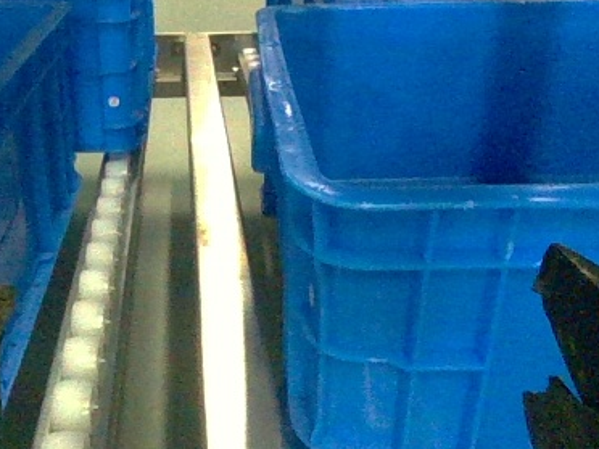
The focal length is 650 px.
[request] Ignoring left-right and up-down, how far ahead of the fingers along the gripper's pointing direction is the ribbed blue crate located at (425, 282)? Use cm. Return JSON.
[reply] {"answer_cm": 9.9}
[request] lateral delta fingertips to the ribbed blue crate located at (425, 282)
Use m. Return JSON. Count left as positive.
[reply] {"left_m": -0.070}
